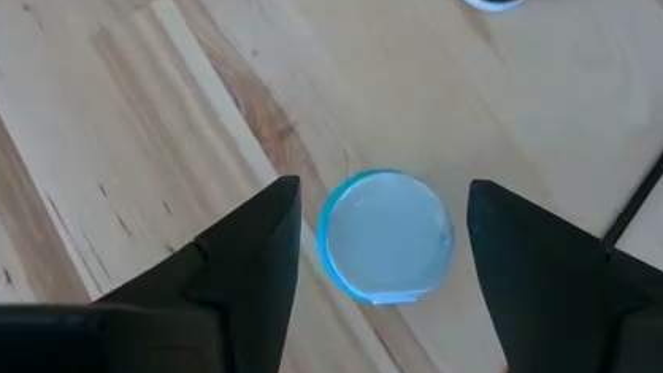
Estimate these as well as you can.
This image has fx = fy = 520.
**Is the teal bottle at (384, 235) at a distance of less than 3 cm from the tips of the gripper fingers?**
Yes.

